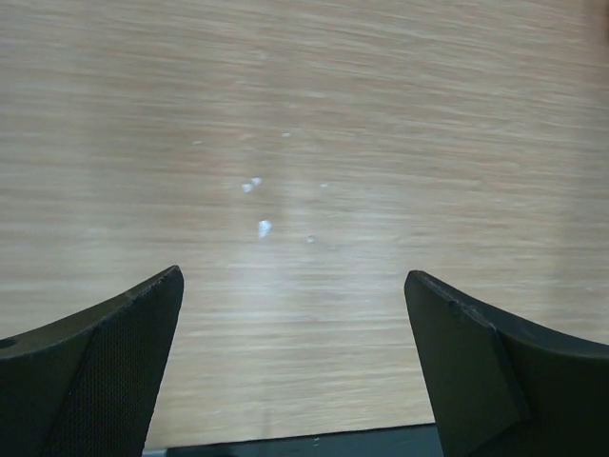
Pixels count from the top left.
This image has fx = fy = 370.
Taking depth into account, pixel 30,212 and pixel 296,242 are 22.9 cm apart.
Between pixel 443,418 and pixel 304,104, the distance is 29.5 cm.
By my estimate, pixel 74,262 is 32.3 cm from the camera.
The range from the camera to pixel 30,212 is 31.0 cm.
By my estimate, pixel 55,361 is 7.0 cm from the camera.
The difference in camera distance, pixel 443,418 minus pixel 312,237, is -25.5 cm.
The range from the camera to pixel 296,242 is 36.3 cm.
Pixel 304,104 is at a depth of 34.6 cm.
